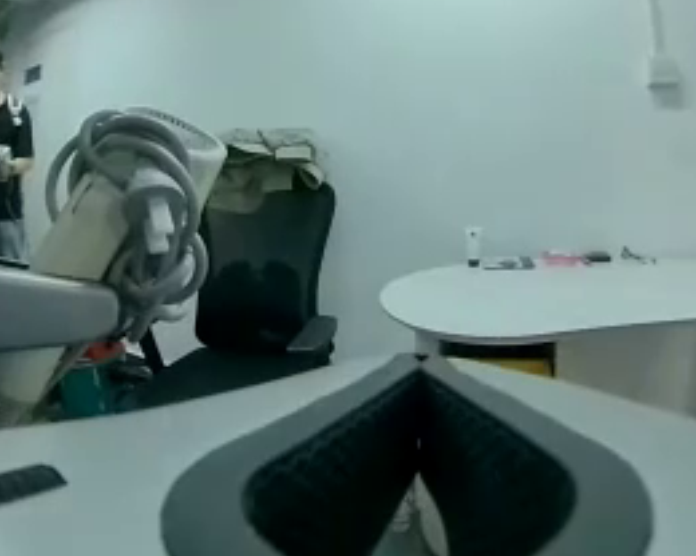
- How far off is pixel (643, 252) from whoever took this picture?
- about 1.00 m
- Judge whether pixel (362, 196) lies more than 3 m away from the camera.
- no
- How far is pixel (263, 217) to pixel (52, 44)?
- about 2.33 m
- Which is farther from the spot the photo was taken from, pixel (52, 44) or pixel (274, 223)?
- pixel (52, 44)
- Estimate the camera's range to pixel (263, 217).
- about 1.32 m
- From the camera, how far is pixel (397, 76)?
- about 1.20 m
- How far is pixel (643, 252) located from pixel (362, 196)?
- about 0.92 m
